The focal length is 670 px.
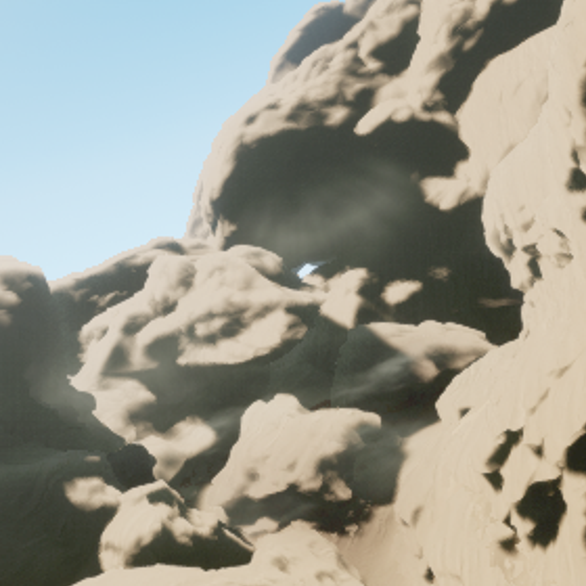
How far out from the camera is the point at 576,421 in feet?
132

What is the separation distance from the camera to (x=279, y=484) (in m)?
69.8

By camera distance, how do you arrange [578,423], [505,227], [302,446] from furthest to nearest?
[302,446]
[505,227]
[578,423]

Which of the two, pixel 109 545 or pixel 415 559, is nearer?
pixel 109 545

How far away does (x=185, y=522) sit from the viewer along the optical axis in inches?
2175

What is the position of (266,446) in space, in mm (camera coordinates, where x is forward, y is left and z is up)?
(74166, 3290, -15133)

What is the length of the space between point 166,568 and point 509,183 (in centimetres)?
4387

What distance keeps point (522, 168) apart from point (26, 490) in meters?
52.7

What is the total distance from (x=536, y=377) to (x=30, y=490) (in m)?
41.7

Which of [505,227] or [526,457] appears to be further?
[505,227]

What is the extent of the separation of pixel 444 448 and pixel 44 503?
33.8 meters

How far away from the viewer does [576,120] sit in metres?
43.3

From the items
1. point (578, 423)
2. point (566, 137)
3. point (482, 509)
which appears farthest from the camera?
point (482, 509)

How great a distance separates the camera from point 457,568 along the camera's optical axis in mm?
51024

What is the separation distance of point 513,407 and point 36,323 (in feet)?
170

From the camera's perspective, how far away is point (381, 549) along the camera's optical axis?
62793mm

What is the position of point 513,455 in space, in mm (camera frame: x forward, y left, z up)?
(48183, -13852, -9783)

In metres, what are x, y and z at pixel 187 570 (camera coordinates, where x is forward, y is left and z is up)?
(48.38, 7.45, -17.78)

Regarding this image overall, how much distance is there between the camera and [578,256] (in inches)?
1906

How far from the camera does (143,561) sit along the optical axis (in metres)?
52.7

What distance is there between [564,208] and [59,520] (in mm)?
46912

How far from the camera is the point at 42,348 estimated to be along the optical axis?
75534 millimetres
